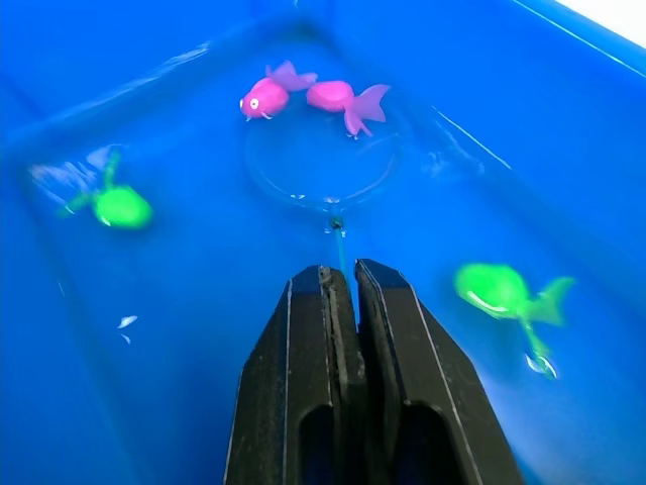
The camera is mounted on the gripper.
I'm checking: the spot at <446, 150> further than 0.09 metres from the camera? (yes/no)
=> yes
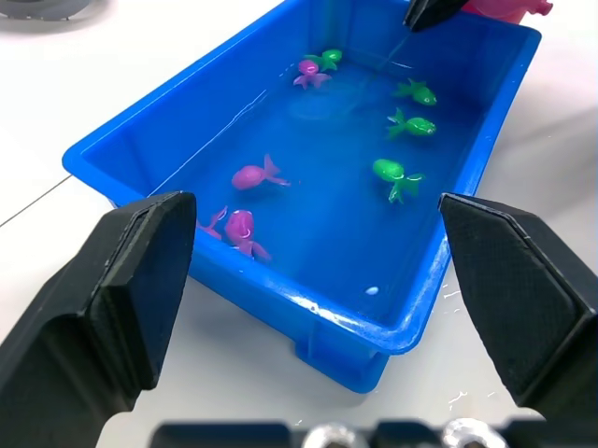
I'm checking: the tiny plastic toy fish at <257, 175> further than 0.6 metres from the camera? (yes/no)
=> no
